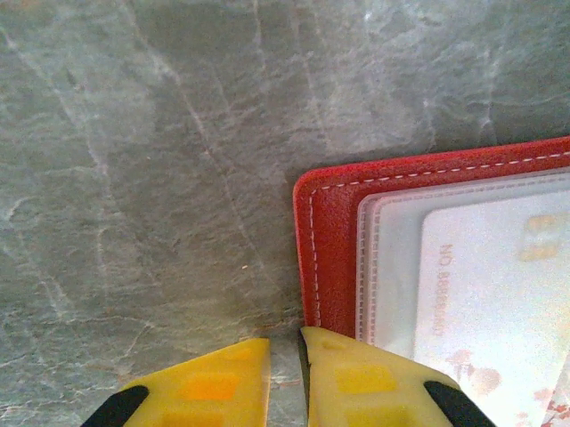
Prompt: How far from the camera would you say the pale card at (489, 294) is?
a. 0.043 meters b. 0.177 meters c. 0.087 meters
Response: c. 0.087 meters

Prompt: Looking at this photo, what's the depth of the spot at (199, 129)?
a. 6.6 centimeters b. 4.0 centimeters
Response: a. 6.6 centimeters

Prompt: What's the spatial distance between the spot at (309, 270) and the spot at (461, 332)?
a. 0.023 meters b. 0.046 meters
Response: b. 0.046 meters

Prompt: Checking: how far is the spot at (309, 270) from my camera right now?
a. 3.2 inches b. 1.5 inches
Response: a. 3.2 inches

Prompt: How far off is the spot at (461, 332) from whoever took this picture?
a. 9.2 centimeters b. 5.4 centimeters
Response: a. 9.2 centimeters

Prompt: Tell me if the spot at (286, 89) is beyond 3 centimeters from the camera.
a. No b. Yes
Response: b. Yes

